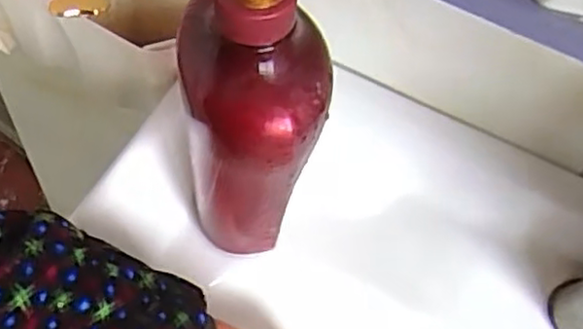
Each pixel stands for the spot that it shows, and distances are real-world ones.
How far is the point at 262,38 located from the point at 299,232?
22.4cm

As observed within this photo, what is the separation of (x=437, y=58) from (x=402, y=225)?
0.117 m

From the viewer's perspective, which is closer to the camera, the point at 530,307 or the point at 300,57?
the point at 300,57

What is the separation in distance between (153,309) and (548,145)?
26.1 cm

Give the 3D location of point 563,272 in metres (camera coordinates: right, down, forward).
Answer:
(0.168, 0.066, 0.462)

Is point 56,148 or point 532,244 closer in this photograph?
point 532,244

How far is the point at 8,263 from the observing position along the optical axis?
0.308m

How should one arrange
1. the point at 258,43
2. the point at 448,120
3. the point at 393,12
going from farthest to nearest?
the point at 448,120
the point at 393,12
the point at 258,43

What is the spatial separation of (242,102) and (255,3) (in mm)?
48

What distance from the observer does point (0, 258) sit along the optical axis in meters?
0.310

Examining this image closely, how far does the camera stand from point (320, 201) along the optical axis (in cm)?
47.5

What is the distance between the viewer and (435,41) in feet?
1.413

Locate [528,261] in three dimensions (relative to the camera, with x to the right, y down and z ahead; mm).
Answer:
(149, 60, 468)

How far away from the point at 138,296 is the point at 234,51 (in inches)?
5.71

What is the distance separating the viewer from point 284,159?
1.056 feet

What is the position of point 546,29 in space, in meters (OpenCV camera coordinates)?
(0.088, -0.048, 0.246)

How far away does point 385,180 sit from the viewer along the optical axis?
47.8cm

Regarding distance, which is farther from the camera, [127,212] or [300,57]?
[127,212]

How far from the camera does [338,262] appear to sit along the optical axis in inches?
18.88

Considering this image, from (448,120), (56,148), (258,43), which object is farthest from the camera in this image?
(56,148)

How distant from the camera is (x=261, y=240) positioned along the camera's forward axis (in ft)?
1.456

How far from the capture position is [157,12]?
0.513 meters

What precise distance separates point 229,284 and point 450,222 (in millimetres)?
154
